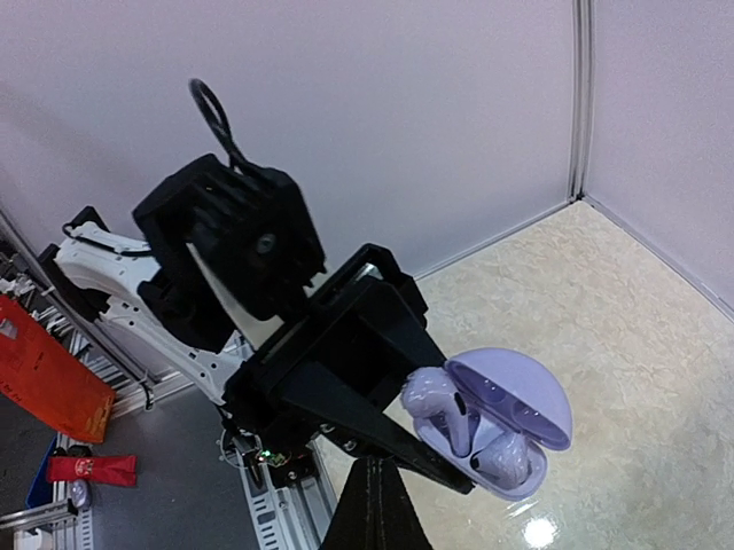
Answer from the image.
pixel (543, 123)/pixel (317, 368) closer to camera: pixel (317, 368)
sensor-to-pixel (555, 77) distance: 623 millimeters
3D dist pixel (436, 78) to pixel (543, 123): 271 millimeters
